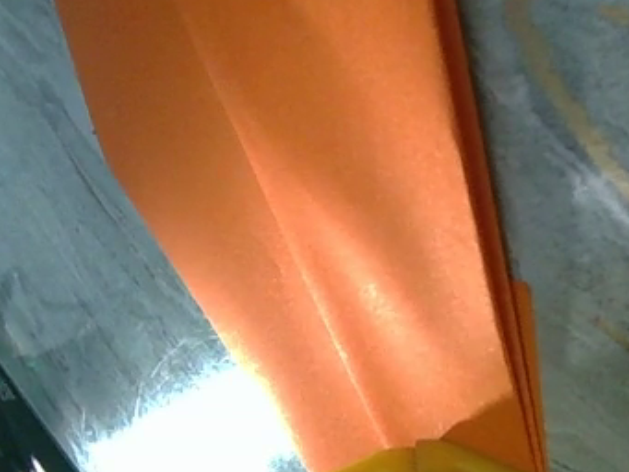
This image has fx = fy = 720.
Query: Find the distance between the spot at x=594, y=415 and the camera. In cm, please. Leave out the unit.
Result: 6.7
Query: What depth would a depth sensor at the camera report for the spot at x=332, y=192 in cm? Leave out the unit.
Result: 8.7
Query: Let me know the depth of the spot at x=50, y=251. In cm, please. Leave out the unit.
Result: 22.0
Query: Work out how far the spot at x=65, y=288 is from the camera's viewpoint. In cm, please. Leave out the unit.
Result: 22.3
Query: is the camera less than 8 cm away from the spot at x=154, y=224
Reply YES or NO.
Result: NO.
